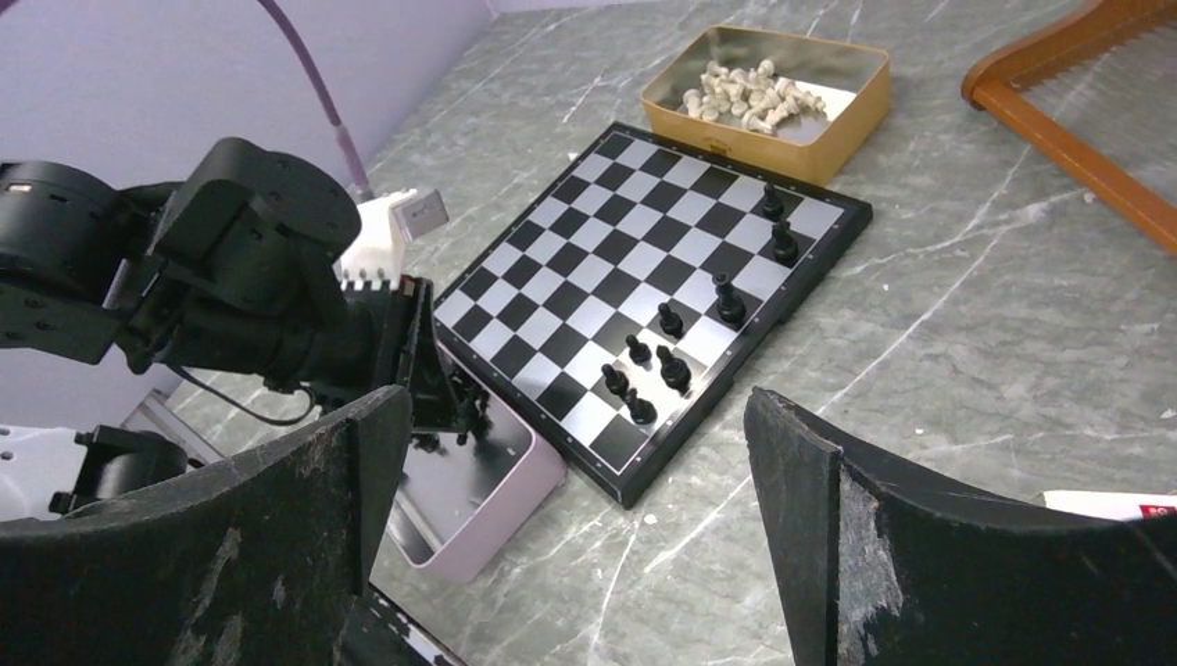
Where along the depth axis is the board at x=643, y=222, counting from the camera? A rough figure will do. I'd estimate 51 centimetres.
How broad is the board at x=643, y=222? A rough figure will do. The board at x=643, y=222: about 28 centimetres.
